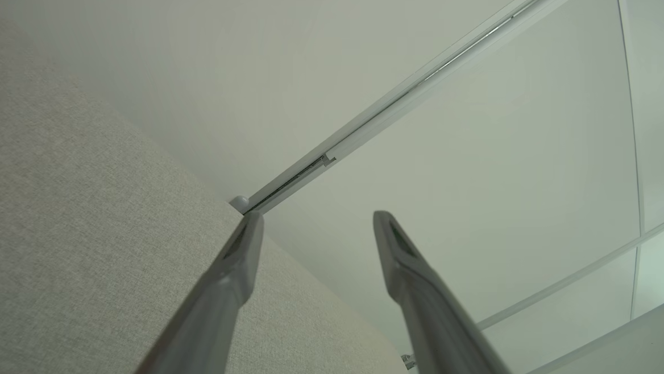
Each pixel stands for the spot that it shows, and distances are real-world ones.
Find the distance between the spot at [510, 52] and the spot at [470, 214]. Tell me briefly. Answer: Roughly 46.1 centimetres.
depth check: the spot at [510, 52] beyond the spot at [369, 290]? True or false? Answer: False
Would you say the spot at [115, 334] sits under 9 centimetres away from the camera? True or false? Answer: False
